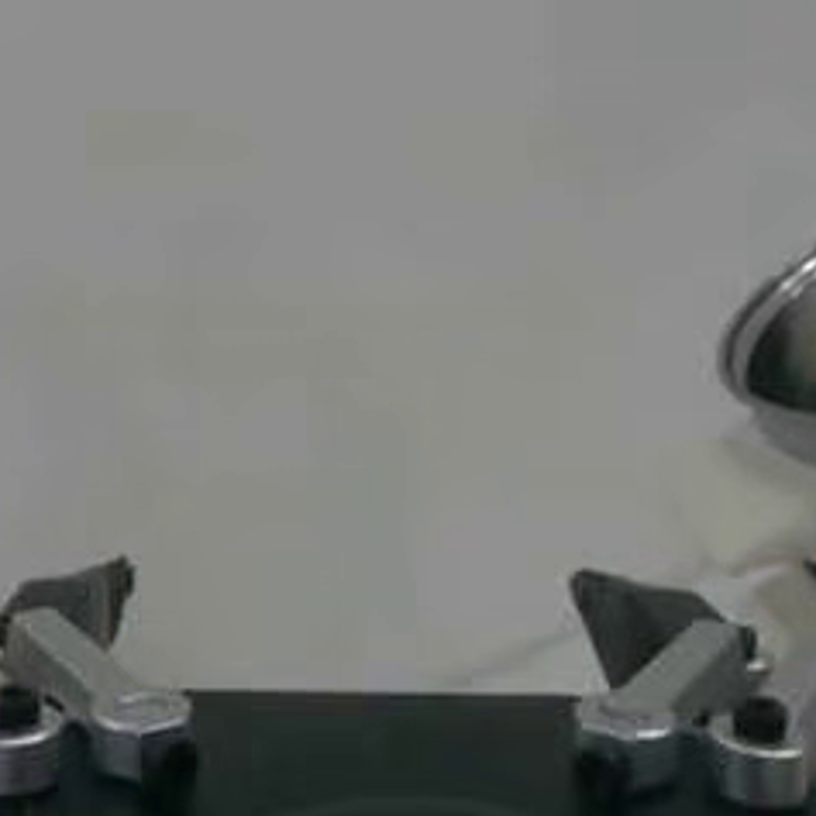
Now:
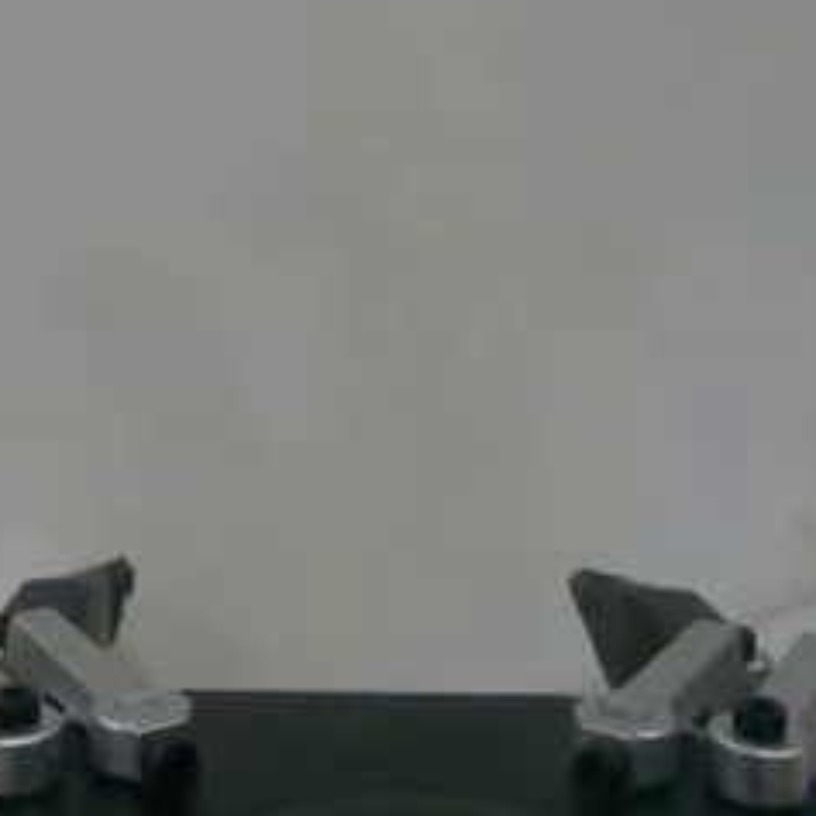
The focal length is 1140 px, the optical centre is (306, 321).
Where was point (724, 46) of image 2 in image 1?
[602, 35]
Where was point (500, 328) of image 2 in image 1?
[390, 317]
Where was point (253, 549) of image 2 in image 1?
[149, 542]
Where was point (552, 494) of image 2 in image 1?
[444, 479]
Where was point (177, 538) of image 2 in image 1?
[73, 534]
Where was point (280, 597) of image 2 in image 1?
[178, 589]
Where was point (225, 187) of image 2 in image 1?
[113, 180]
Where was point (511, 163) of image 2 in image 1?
[397, 152]
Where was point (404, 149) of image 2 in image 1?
[291, 140]
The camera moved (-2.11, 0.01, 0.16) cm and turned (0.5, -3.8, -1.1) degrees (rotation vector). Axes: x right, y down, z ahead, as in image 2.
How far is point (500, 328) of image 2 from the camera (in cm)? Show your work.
Match in image 1: (390, 317)
Lens distortion: small
Without the rotation = (390, 317) rotated by (-0.5, 3.8, 1.1) degrees = (466, 329)
Shift in x = 466 - 500 = -34 px
Pixels from centre = 466 - 306 = 160 px
Depth = (focal length * move right - pixels from centre * move ahead) / shift = (1140 * (-2.11) - 160 * 0.16) / (-34) = (-2405.4 - 25.6) / (-34) = -2431 / (-34) = 71.5 cm
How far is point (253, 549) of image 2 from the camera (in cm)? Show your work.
Match in image 1: (149, 542)
Lens distortion: small
Without the rotation = (149, 542) rotated by (-0.5, 3.8, 1.1) degrees = (221, 548)
Shift in x = 221 - 253 = -32 px
Pixels from centre = 221 - 306 = -85 px
Depth = (focal length * move right - pixels from centre * move ahead) / shift = (1140 * (-2.11) - (-85) * 0.16) / (-32) = (-2405.4 - (-13.6)) / (-32) = -2391.8 / (-32) = 74.7 cm
